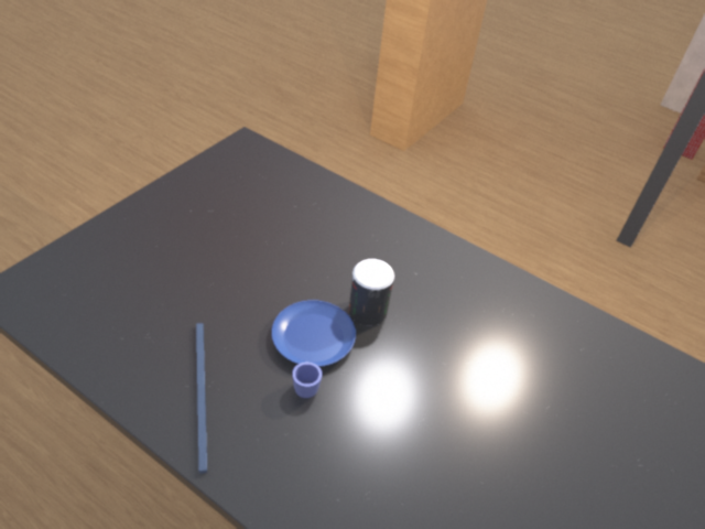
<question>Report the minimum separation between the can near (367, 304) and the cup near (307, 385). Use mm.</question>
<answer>146 mm</answer>
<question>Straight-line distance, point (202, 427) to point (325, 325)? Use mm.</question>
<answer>292 mm</answer>
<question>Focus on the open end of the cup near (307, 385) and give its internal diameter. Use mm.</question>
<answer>40 mm</answer>
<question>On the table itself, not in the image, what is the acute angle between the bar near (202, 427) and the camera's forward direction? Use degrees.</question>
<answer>15°</answer>
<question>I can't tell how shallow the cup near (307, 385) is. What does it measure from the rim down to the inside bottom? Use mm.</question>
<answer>40 mm</answer>
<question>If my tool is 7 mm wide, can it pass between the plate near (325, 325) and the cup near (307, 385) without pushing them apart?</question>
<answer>Yep</answer>
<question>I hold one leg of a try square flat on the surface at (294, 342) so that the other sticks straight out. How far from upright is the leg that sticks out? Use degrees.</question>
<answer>0°</answer>
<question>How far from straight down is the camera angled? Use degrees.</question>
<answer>45°</answer>
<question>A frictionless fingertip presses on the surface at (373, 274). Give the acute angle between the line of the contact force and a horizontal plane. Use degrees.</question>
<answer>90°</answer>
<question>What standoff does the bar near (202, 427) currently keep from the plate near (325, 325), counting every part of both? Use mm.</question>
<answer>121 mm</answer>
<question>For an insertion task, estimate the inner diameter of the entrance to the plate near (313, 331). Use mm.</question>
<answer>148 mm</answer>
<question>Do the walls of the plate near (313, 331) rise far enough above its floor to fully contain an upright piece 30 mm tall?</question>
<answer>Nope</answer>
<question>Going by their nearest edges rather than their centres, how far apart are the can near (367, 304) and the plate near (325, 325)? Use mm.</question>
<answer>10 mm</answer>
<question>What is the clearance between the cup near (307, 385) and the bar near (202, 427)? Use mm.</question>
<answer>146 mm</answer>
